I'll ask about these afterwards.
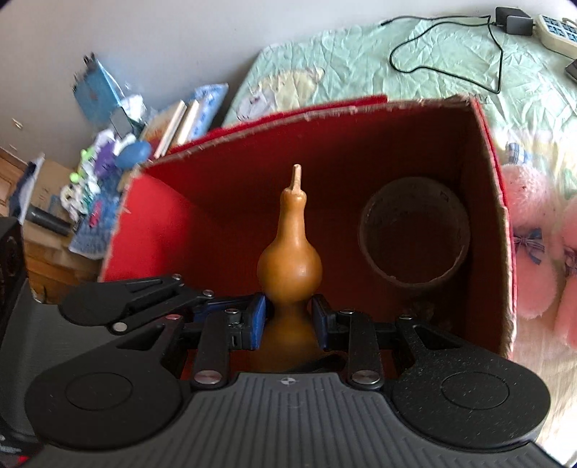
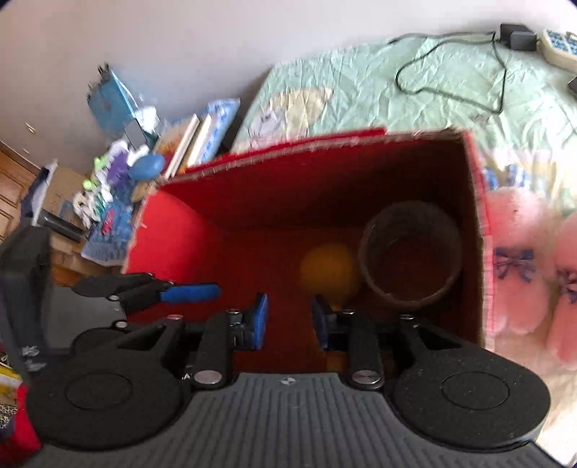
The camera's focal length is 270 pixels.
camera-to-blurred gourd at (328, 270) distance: 220 mm
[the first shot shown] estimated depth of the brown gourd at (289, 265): 129 mm
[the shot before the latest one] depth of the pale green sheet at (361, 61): 345 mm
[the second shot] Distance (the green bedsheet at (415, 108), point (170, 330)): 368 mm
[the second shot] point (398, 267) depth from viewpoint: 233 mm
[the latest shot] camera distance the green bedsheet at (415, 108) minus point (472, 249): 179 mm
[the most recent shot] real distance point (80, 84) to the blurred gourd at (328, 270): 1010 mm
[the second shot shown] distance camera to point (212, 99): 665 mm
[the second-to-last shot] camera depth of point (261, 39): 474 mm
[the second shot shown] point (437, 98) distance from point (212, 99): 591 mm
